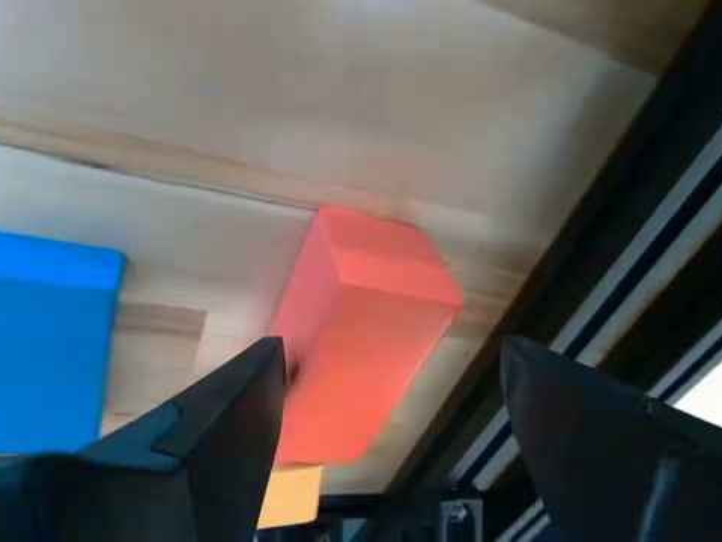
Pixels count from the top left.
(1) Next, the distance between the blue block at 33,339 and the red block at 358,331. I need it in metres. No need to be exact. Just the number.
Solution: 0.07
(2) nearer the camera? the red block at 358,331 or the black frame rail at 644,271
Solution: red block
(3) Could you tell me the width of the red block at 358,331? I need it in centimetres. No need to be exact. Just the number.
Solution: 4
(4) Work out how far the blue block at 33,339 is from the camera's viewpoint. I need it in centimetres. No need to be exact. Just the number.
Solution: 10
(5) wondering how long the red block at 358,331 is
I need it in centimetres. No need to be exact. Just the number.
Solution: 7
